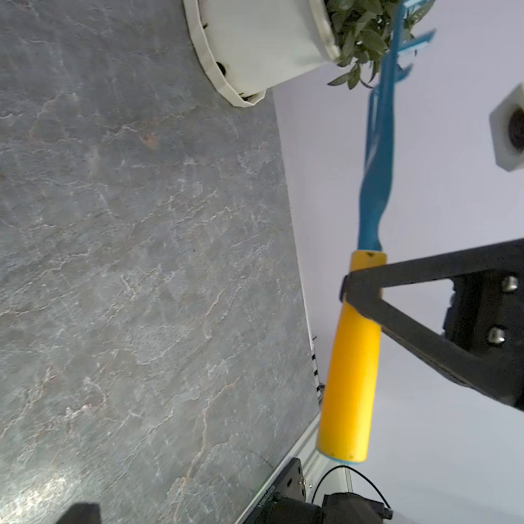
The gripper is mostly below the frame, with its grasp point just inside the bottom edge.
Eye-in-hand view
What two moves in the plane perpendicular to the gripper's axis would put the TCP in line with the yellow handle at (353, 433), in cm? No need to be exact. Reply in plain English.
Shift 6 cm right and 3 cm down.

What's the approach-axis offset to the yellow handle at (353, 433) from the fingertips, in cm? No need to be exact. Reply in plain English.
6 cm forward.

